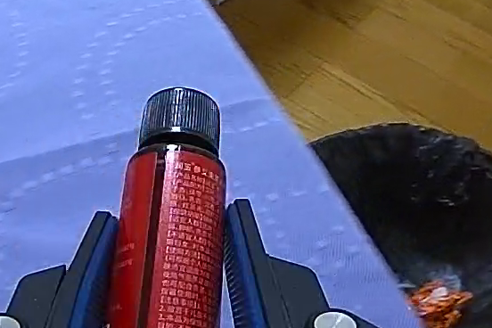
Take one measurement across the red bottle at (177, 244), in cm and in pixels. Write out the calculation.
Physical span ~ 2.2 cm
Endpoints: (117, 238), (223, 249)
Apparent span = sqrt((223 - 117)**2 + (249 - 238)**2) = 107 px
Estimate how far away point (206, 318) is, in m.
0.099
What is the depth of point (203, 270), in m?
0.103
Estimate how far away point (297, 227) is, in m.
0.193
